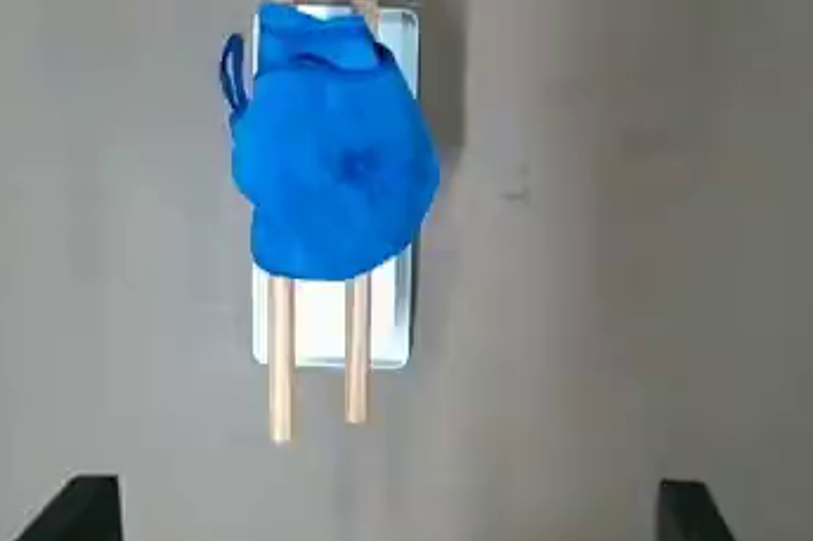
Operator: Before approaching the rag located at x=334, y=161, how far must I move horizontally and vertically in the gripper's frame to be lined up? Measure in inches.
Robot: Left: 2.0 inches and up: 1.2 inches.
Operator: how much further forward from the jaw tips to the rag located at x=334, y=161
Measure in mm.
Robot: 305 millimeters.
